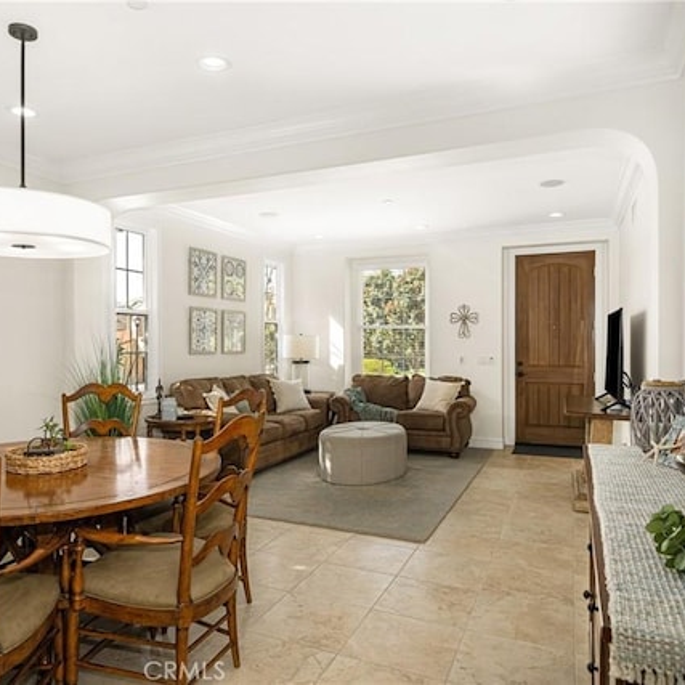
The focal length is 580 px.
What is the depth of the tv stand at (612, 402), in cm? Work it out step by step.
Endpoints: (597, 394), (628, 412)
Actual size ~ 26.1 cm
Size in pixels = sqrt((628 - 597)**2 + (412 - 394)**2) = 36 px
Distance = focal length * actual size / size in pixels = 580 * 26.1 / 36 = 420.5 cm
